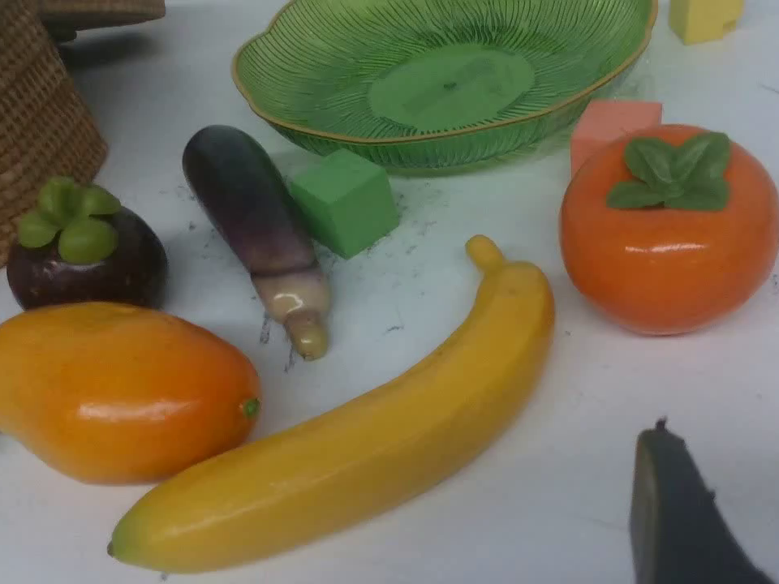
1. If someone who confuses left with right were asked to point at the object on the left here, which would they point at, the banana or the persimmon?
the persimmon
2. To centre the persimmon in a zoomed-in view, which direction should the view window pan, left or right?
right
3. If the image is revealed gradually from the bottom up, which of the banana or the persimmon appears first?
the banana
